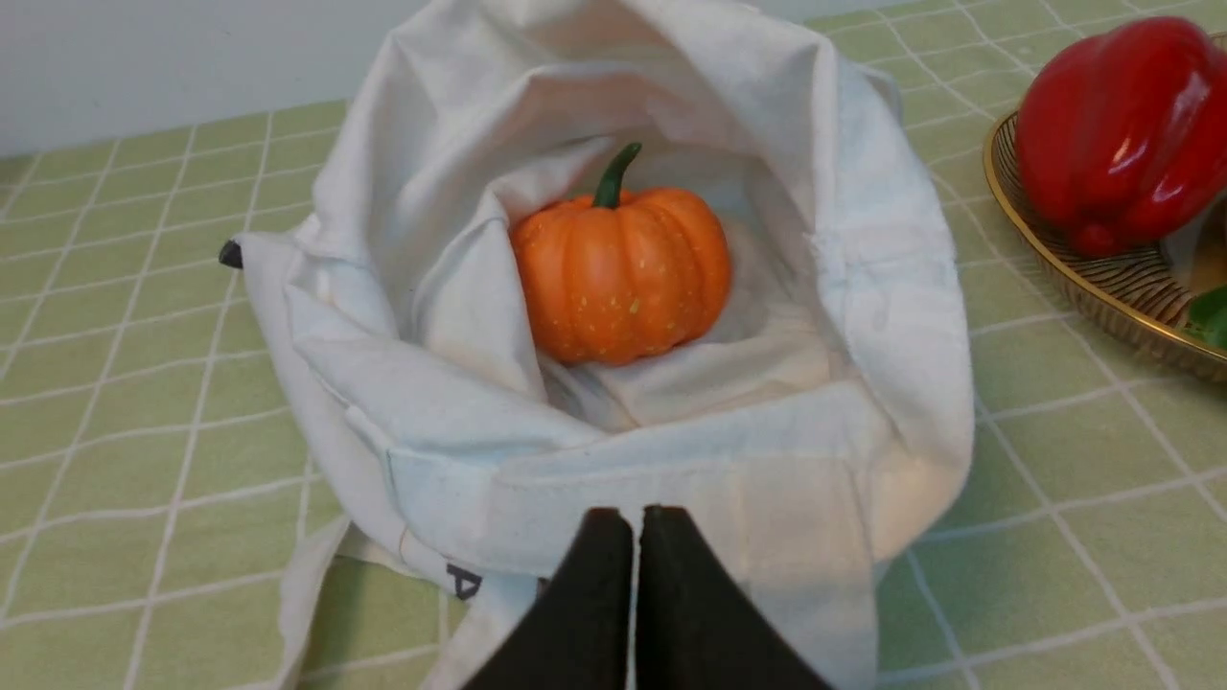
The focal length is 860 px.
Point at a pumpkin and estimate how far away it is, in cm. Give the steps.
Location: (621, 273)
Endpoints: (570, 199), (671, 349)
Size in the image = √((671 - 570)² + (349 - 199)²) = 181 px
Physical size ≈ 6.5 cm
Distance from the camera = focal length · physical size / size in the image = 860 · 6.5 / 181 = 30.9 cm
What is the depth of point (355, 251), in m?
0.254
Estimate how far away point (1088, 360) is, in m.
0.318
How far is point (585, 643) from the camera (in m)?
0.081
